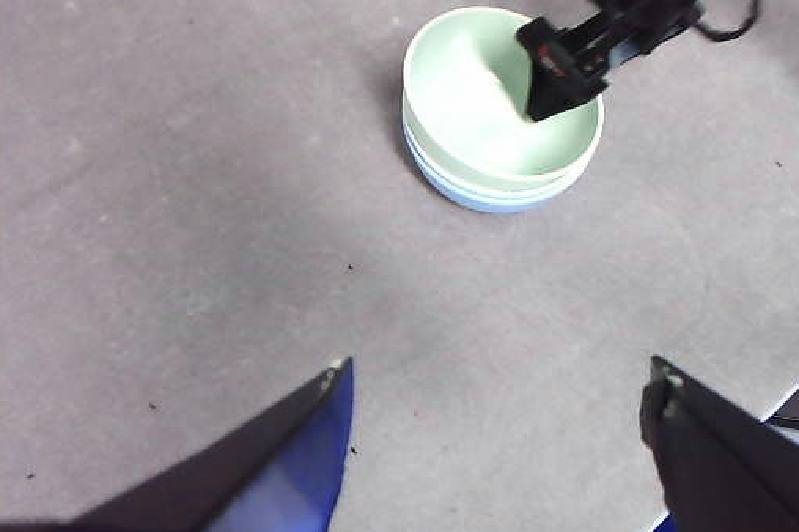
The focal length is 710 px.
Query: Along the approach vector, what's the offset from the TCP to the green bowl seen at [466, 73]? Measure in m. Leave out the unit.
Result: 0.403
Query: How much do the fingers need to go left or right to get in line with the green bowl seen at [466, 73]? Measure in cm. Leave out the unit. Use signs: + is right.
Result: -2.5
